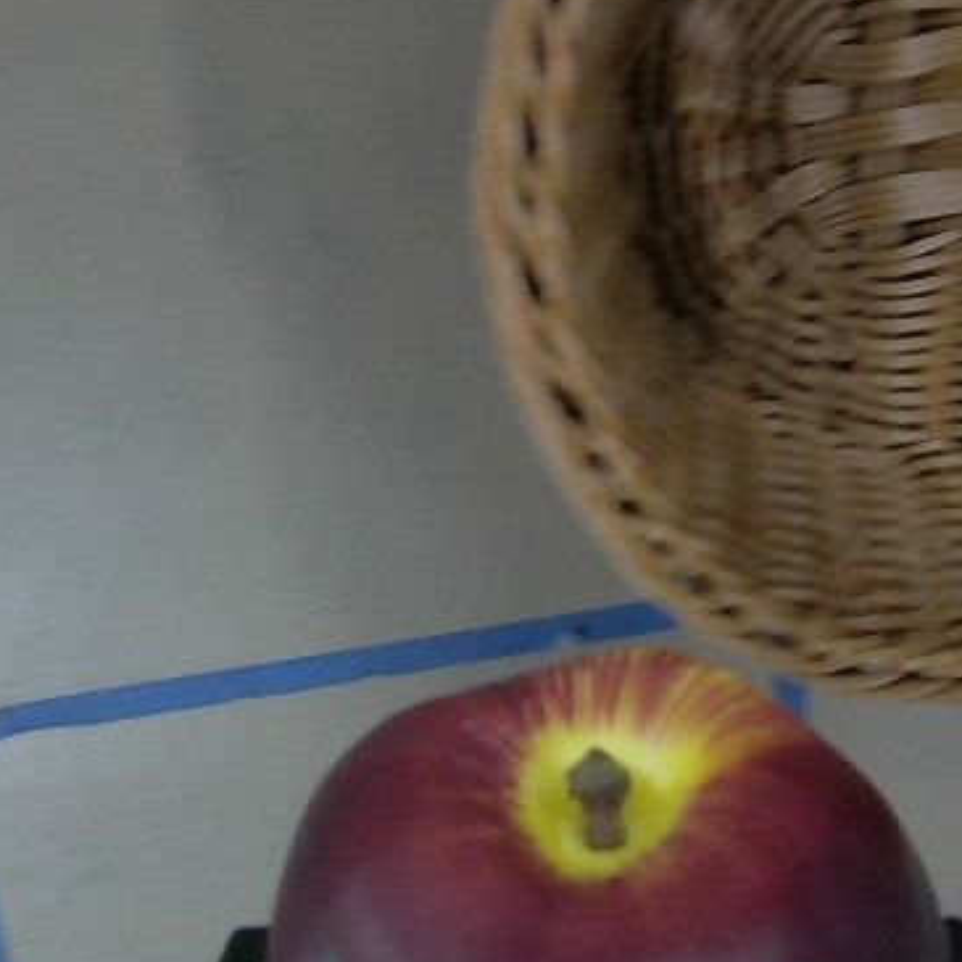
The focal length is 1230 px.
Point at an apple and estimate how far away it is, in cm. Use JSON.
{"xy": [599, 913], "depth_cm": 12.8}
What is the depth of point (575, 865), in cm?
13.6
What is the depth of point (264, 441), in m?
0.308
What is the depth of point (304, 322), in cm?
29.8
